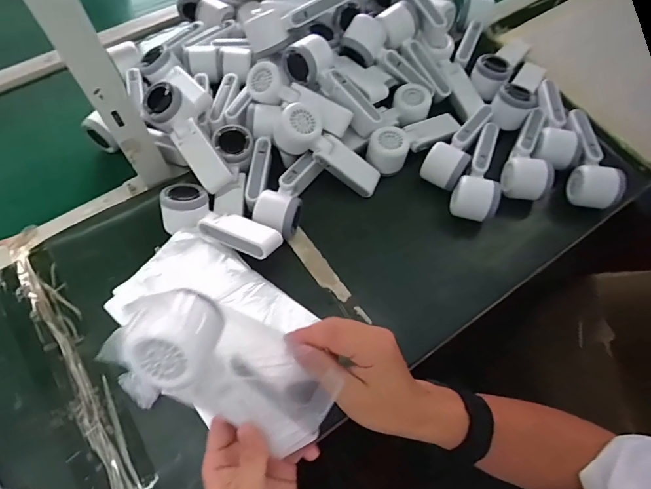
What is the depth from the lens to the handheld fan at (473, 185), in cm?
60.3
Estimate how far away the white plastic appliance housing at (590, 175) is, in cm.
61.0
